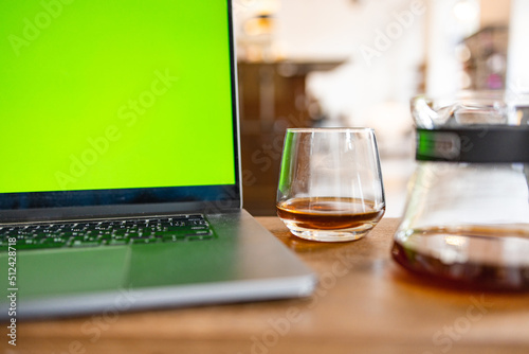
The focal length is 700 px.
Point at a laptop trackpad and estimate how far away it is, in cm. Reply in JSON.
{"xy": [72, 270], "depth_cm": 48.9}
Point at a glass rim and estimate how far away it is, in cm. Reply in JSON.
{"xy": [331, 129], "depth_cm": 58.2}
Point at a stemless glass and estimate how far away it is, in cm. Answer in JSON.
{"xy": [330, 183], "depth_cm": 58.0}
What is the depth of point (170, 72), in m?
0.685
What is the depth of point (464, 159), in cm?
49.3
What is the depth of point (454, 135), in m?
0.496
